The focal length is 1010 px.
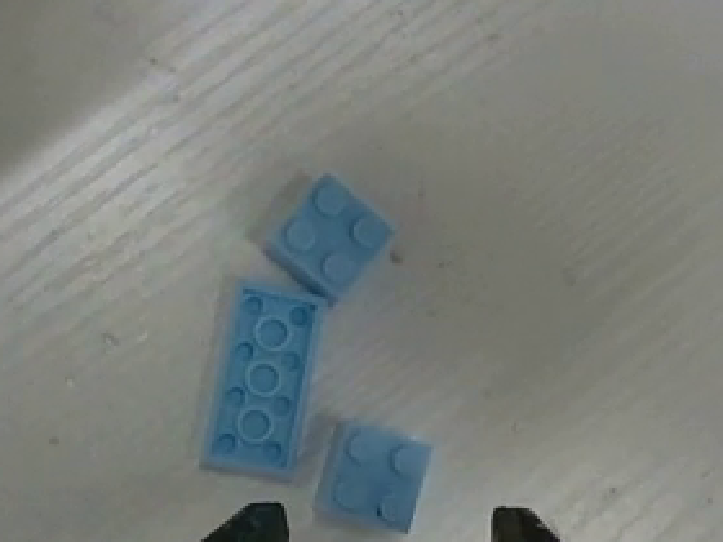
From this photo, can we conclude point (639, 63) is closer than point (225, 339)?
No

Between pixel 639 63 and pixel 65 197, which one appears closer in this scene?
pixel 65 197

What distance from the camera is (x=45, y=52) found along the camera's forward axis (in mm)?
181

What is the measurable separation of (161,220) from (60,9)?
0.128 ft

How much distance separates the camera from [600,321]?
0.19 meters

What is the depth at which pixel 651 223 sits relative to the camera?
0.20 m

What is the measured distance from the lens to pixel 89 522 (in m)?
0.17

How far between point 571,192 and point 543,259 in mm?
14

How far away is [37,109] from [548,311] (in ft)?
0.32

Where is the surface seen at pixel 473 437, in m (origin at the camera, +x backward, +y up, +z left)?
(-0.183, -0.031, -0.021)

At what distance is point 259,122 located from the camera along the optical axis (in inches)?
7.31

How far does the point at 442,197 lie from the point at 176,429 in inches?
2.51

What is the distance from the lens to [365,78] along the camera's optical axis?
0.19 meters

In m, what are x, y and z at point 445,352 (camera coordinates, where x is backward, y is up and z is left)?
(-0.185, -0.015, -0.015)

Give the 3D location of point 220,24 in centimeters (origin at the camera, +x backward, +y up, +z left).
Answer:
(-18.7, 4.2, 2.4)

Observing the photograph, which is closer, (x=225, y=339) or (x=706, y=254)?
(x=225, y=339)

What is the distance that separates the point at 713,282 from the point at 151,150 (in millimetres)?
109

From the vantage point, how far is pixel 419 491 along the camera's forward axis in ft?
0.56

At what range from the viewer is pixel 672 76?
0.665ft

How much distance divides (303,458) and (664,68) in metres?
0.10

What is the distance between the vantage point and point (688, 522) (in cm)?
18.8
